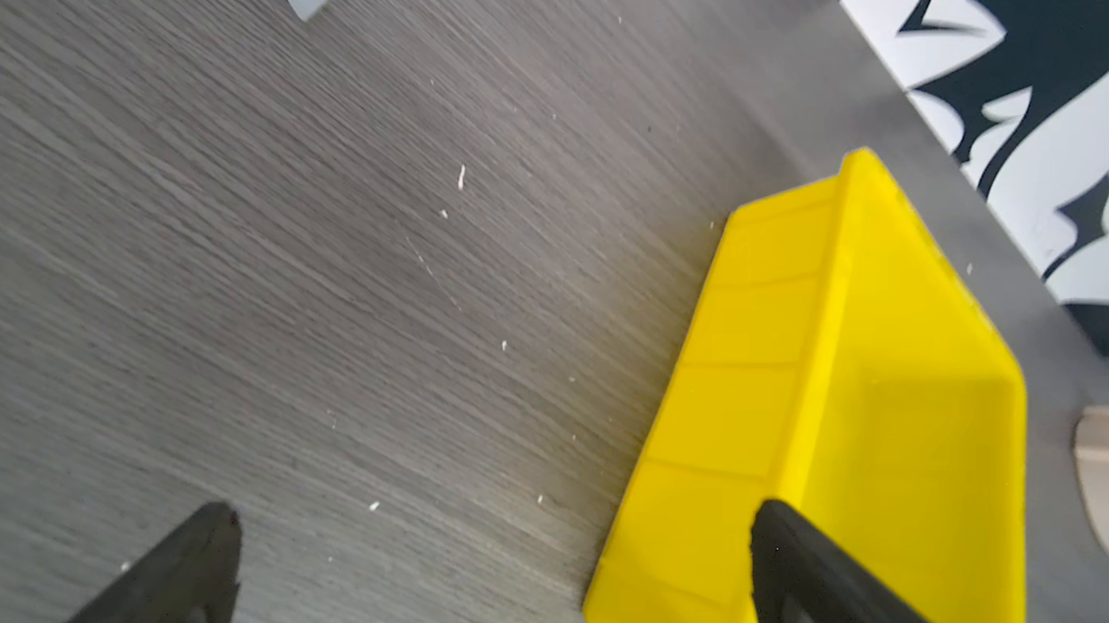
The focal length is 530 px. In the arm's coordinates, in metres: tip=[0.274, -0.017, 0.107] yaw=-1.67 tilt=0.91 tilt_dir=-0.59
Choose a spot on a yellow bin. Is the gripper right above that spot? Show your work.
Yellow bin: pixel (820, 394)
Where the gripper would land: (320, 487)
Error right in the image ≈ 0.154 m
Error up in the image ≈ 0.026 m
Image right, in the arm's axes = (cos(yaw), sin(yaw)) = (cos(-1.67), sin(-1.67)) = (-0.099, -0.995)
Image up, in the arm's axes = (-sin(yaw), cos(yaw)) = (0.995, -0.099)
Move = error right · image right + error up · image up = 0.154 · (-0.099, -0.995) + 0.026 · (0.995, -0.099) = (0.011, -0.156) m
Target = tip + move = (0.274, -0.017) + (0.011, -0.156) = (0.285, -0.173) m
Distance to move = √(0.011² + (-0.156)²) = 0.156 m
Lined up (within 0.02 m)? 0.156 ≥ 0.02, so no
